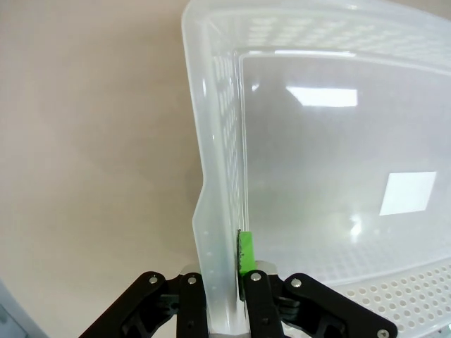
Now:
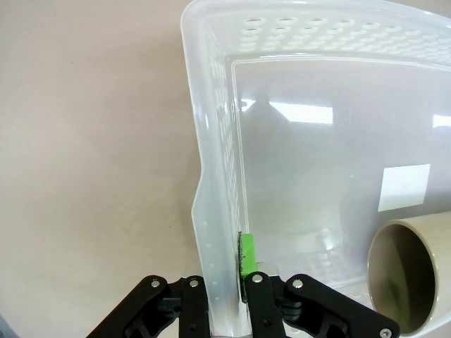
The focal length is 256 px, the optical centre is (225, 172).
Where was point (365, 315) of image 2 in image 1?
on the gripper
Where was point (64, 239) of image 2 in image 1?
[138, 256]
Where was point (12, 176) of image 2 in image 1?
[60, 194]
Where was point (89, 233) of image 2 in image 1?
[172, 246]
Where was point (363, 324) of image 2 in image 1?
on the gripper
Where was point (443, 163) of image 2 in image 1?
out of view
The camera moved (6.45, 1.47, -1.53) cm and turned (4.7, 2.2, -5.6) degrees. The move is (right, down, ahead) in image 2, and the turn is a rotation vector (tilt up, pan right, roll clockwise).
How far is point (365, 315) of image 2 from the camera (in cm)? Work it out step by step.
Same point in image 1: it moves with the camera, so can't triangulate
Depth by eye ≈ 7.0 cm
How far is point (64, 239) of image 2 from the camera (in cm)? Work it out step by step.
Same point in image 1: (138, 256)
Lens distortion: too large to triangulate
Depth by eye ≈ 20.1 cm
